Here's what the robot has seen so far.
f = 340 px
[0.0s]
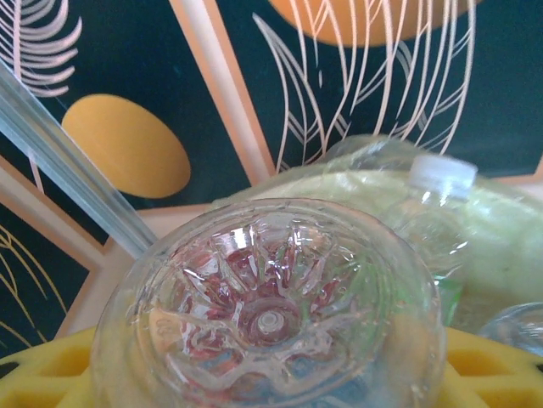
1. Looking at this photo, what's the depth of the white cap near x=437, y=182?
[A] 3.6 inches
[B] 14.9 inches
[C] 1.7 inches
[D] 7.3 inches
D
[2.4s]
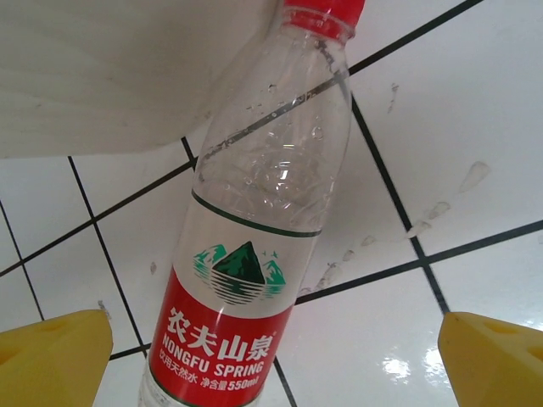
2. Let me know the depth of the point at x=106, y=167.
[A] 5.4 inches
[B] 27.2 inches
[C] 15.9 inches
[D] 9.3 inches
D
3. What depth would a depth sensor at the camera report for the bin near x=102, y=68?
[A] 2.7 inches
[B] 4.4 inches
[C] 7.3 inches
B
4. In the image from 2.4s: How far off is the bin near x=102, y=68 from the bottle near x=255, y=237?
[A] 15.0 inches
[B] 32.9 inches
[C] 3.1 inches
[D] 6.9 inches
C
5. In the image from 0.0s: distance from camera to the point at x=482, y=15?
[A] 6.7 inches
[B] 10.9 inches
B
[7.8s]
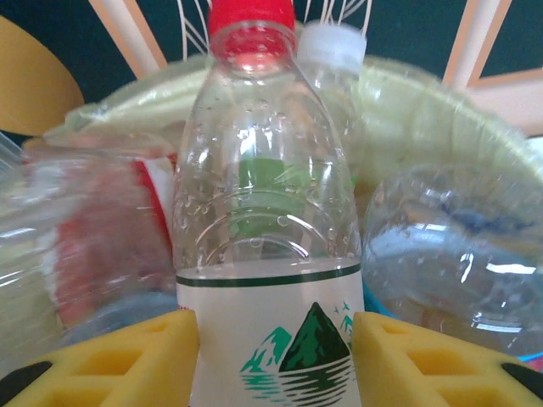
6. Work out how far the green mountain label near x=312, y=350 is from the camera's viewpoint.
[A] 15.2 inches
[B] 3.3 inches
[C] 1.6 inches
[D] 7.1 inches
B
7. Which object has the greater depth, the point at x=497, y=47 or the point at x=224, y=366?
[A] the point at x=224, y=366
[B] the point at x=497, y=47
B
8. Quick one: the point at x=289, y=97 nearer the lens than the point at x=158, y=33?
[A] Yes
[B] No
A
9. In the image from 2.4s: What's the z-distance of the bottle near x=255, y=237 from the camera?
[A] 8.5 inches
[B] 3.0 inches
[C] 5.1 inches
C
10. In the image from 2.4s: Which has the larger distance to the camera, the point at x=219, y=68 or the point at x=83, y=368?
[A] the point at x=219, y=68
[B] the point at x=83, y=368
A
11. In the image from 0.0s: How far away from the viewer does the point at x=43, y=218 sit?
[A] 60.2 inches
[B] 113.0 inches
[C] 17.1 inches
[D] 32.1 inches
C
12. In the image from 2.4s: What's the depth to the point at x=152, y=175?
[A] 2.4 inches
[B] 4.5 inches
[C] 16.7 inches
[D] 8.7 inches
D
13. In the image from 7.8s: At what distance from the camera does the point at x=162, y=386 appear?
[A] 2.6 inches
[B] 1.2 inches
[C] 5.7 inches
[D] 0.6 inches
A
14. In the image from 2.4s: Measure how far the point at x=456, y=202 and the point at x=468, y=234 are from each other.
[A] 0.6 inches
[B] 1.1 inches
A
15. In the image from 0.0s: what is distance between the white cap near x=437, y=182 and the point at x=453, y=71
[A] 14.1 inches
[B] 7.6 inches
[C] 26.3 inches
B
